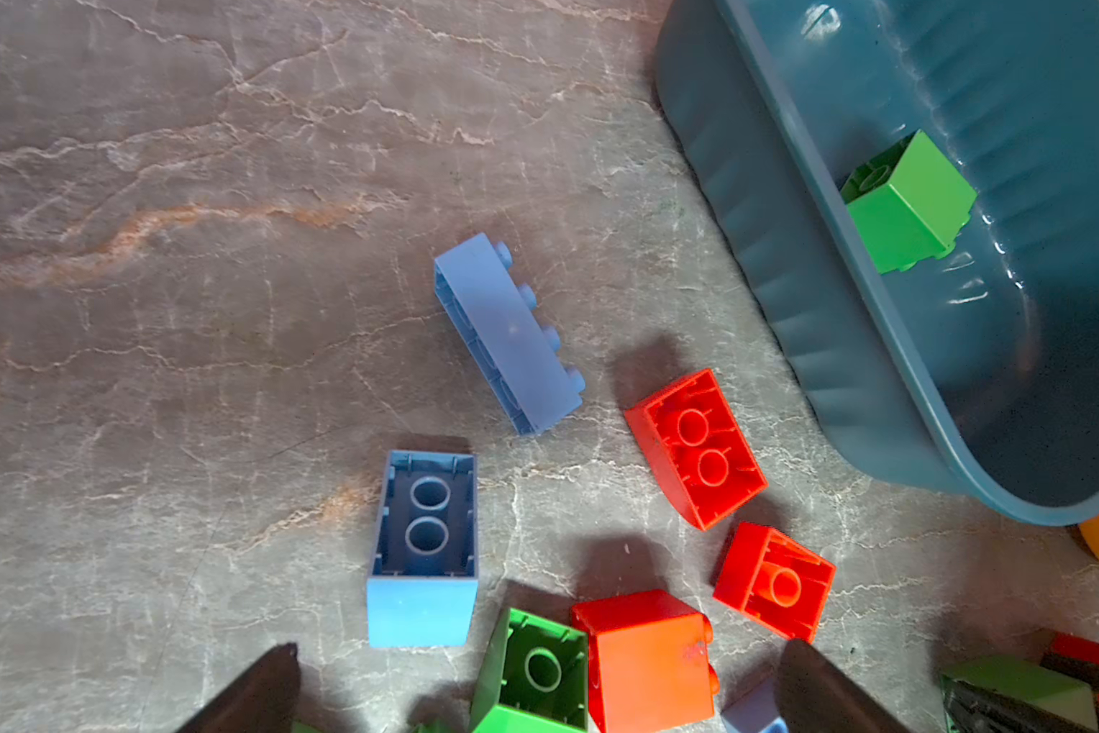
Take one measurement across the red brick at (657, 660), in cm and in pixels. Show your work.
Real span ≈ 4.1 cm
Opposite edges: (589, 674), (708, 651)
Apparent span = sqrt((708 - 589)^2 + (674 - 651)^2) = 121 px
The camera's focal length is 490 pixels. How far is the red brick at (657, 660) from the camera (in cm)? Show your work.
Depth = focal length * real span / apparent span = 490 * 4.1 / 121 = 16.6 cm
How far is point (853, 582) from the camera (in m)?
0.215
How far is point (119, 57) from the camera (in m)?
0.174
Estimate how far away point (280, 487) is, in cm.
17.0
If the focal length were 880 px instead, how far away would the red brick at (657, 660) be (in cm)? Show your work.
Depth = focal length * real span / apparent span = 880 * 4.1 / 121 = 29.8 cm
